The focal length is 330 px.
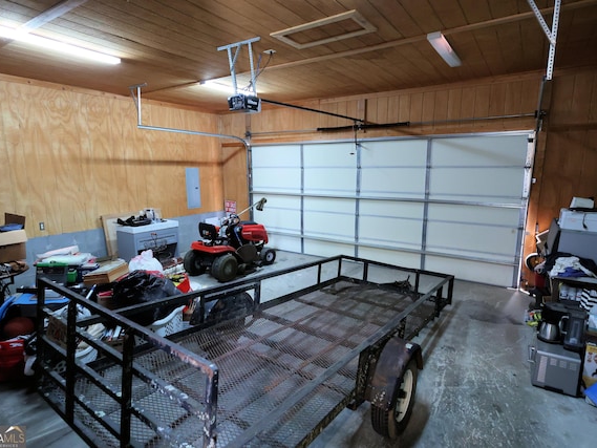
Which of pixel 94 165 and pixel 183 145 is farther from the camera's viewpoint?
pixel 183 145

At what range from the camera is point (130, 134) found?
6261mm

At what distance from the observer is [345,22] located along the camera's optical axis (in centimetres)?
298

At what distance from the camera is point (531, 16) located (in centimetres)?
283

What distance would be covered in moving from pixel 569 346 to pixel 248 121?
685 cm

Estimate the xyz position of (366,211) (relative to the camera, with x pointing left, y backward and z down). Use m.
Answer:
(-1.30, -6.40, -0.24)

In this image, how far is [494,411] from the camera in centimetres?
247

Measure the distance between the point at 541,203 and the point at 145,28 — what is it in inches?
216

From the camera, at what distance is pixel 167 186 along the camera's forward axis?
700cm

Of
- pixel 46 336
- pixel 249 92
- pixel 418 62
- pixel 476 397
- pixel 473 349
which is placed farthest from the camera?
pixel 249 92

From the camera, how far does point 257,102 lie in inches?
143

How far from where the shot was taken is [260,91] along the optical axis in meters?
5.82

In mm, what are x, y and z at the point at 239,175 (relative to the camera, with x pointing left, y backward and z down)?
(1404, -7961, -1152)

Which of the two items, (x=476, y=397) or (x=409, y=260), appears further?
(x=409, y=260)

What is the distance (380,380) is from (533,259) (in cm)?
419

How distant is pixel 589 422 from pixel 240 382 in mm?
2472

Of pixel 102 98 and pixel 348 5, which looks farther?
pixel 102 98

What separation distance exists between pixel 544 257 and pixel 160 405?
16.2ft

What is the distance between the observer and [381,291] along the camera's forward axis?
14.1 feet

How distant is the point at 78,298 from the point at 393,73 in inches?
183

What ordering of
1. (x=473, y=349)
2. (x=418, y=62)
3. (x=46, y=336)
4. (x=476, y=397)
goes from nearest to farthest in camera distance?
1. (x=46, y=336)
2. (x=476, y=397)
3. (x=473, y=349)
4. (x=418, y=62)

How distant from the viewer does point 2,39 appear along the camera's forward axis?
10.9 feet

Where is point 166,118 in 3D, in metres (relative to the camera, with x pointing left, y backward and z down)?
(2.74, -6.89, -2.19)
